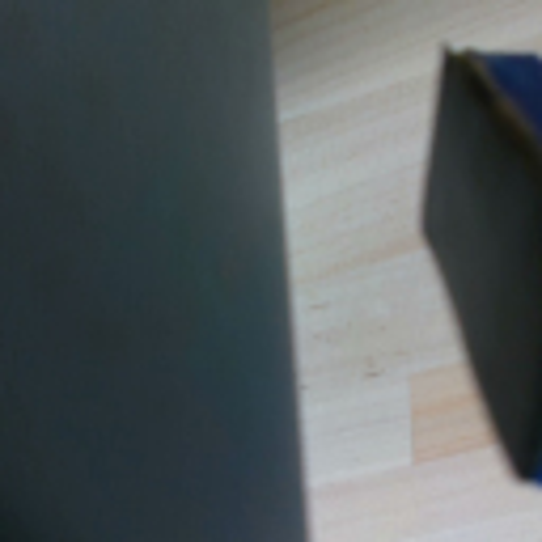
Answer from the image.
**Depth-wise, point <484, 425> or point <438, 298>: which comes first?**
point <438, 298>

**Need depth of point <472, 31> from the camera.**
11.3 cm

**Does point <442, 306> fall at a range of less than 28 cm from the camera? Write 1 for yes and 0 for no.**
1

